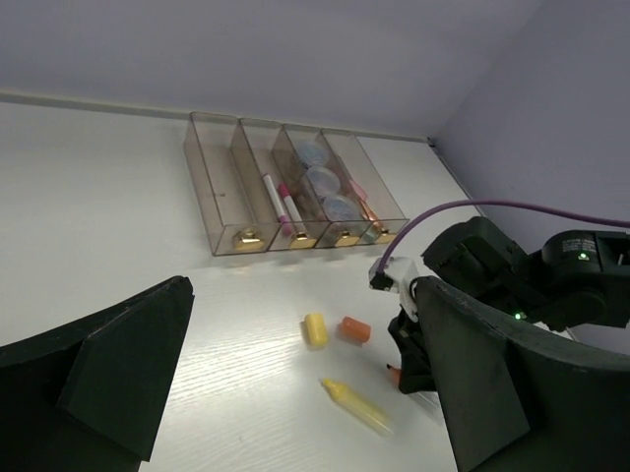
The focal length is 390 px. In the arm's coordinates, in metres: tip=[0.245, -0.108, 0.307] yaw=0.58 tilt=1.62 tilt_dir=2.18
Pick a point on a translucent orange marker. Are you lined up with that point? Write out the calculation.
Translucent orange marker: pixel (342, 393)
Spot straight below the gripper: (181, 458)
Gap right in the picture ~ 0.165 m
Gap up in the picture ~ 0.081 m
Picture right, in the arm's axes = (cos(yaw), sin(yaw)) = (cos(0.58), sin(0.58)) = (0.836, 0.548)
Picture up, in the arm's axes = (-sin(yaw), cos(yaw)) = (-0.548, 0.836)
Move = gap right * picture right + gap up * picture up = 0.165 * (0.836, 0.548) + 0.081 * (-0.548, 0.836) = (0.094, 0.158) m
New position = tip + move = (0.245, -0.108) + (0.094, 0.158) = (0.339, 0.050) m
Length of the move = sqrt(0.094**2 + 0.158**2) = 0.184 m
Lined up (within 0.02 m)? 0.184 >= 0.02, so no
